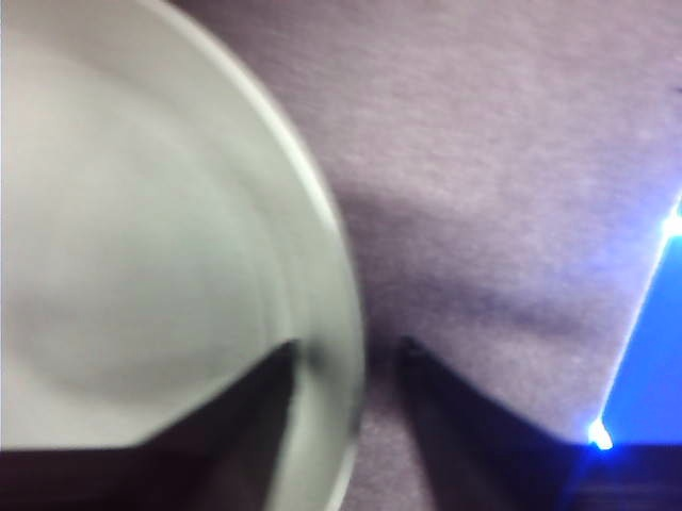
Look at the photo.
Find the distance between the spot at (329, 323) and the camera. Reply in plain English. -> Looks like 123 millimeters.
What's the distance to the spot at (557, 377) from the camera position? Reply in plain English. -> Close to 135 millimeters.
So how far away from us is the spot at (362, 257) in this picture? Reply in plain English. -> Roughly 136 millimeters from the viewpoint.
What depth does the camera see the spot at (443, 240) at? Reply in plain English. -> 134 millimeters from the camera.
